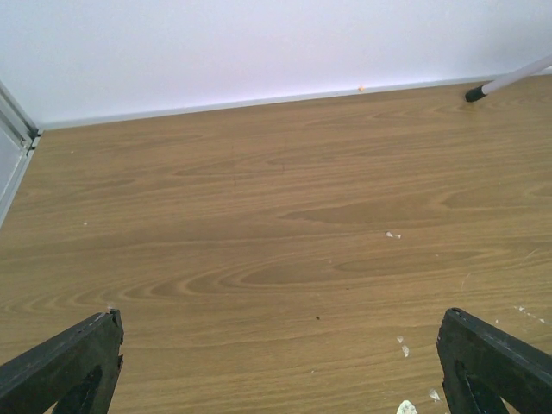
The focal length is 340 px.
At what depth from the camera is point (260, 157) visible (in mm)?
458

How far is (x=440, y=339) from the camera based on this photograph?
9.5cm

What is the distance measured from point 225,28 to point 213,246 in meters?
0.296

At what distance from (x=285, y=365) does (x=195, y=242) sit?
0.164m

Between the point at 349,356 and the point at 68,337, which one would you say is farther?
the point at 349,356

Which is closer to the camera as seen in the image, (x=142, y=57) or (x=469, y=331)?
(x=469, y=331)

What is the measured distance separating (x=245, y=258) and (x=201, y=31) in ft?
1.026

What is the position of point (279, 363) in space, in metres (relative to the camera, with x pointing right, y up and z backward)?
(0.005, -0.138, -0.303)

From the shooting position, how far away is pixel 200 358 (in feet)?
1.014

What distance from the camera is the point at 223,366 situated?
303mm

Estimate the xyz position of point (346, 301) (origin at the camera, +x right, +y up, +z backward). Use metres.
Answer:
(0.071, -0.090, -0.334)

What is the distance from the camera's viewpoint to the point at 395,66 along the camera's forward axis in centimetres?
53.2

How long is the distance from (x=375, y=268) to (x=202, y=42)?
376mm

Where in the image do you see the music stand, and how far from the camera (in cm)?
(508, 81), 45.4 cm

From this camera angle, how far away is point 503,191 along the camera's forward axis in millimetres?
404

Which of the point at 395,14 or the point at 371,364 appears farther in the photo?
the point at 395,14

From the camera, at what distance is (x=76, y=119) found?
536 mm

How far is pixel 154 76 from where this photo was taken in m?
0.496
